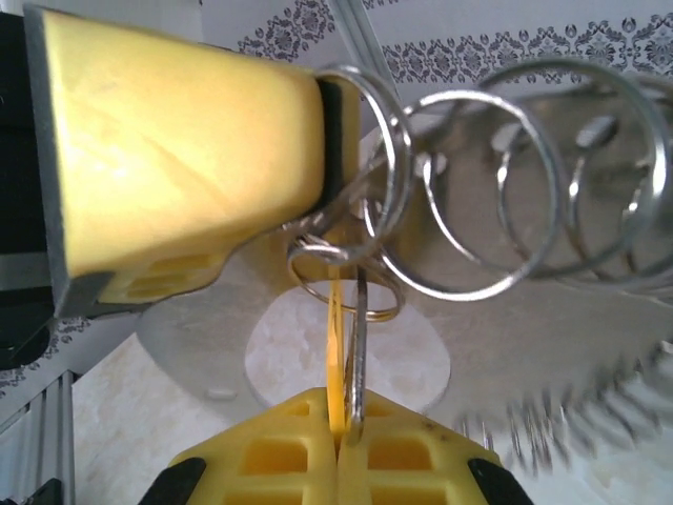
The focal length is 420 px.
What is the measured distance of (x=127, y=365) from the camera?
23.13 inches

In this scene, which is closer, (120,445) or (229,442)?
(229,442)

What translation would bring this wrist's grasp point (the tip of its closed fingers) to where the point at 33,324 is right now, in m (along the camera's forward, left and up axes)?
(0.083, 0.131, 0.006)

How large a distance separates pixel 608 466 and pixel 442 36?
1.878ft

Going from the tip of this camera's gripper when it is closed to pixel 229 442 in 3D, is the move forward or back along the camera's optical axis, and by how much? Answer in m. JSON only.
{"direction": "back", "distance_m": 0.024}

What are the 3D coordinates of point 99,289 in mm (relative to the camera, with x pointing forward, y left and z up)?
(64, 37, -5)

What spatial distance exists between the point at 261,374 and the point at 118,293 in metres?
0.407

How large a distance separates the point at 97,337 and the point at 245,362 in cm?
33.5

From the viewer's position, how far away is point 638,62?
42.6 cm

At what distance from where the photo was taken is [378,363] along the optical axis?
392 mm

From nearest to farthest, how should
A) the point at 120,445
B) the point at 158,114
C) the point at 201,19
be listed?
the point at 158,114
the point at 120,445
the point at 201,19

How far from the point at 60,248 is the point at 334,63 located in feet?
2.479

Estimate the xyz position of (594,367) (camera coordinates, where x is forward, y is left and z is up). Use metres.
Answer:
(0.295, -0.186, -0.080)

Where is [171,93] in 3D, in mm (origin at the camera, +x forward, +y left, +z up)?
(48, 19, 19)

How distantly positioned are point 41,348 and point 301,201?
0.697 feet

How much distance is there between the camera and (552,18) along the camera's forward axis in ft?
1.524

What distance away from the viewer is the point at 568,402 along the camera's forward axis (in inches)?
11.41

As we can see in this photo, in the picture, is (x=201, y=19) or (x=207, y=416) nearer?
(x=207, y=416)

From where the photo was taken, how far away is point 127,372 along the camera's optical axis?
22.62 inches

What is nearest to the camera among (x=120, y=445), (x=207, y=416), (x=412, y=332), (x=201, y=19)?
(x=412, y=332)

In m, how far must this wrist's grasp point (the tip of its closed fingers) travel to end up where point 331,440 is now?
0.024

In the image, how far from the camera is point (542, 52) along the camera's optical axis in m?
0.502

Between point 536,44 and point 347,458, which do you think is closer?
point 347,458

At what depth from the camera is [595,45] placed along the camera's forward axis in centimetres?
44.9

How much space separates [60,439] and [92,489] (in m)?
0.134

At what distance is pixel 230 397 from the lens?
1.483 ft

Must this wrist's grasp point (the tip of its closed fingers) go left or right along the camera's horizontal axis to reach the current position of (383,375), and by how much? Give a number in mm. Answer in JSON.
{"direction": "right", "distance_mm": 42}
